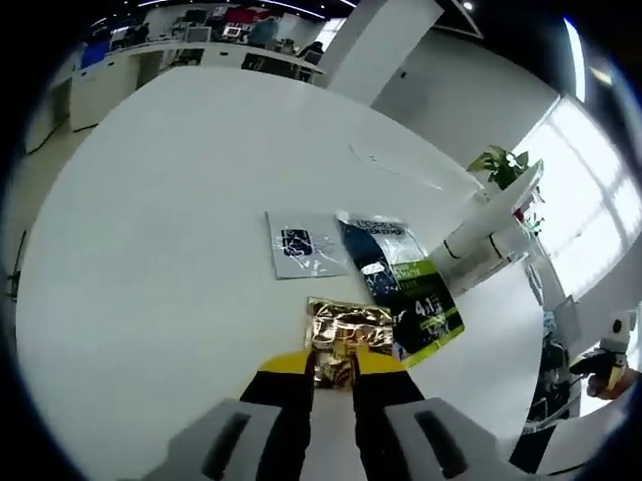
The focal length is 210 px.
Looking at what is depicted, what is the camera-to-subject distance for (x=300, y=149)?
26.2 centimetres

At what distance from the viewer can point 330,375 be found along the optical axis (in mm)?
117

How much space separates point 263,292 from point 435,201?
15.67 inches

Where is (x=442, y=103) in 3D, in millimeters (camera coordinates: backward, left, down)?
(-1962, -1474, -1979)

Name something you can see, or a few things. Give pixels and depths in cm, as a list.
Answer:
- green-and-black sachet [406,296]: 18.3 cm
- white bench [150,251]: 10.8 cm
- gold foil sachet [347,335]: 13.4 cm

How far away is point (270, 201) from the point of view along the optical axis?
184 mm

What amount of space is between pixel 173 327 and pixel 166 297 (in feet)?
0.065

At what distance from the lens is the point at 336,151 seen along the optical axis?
1.008 ft

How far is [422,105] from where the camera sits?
2194mm

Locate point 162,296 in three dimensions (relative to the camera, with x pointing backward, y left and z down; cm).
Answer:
(-9.9, 10.4, 2.6)

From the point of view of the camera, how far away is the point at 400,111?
249.6 cm

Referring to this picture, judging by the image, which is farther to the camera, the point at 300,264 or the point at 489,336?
the point at 489,336

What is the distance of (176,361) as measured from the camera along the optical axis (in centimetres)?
8.4

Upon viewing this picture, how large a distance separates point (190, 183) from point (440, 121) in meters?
2.977

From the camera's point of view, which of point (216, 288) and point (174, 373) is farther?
point (216, 288)

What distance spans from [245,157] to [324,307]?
0.180 m

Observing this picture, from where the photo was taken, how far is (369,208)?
0.250 m
